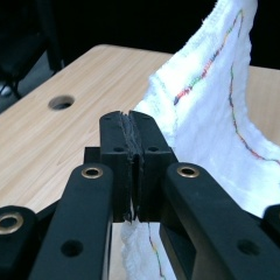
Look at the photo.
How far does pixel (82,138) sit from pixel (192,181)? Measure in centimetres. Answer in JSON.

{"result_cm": 32.8}

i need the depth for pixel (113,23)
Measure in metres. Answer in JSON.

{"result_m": 1.292}

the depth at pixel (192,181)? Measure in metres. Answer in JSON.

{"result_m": 0.073}

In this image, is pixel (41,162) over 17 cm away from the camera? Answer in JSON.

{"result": true}

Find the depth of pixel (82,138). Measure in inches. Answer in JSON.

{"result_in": 15.1}

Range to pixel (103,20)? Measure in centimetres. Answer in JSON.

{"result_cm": 130.4}

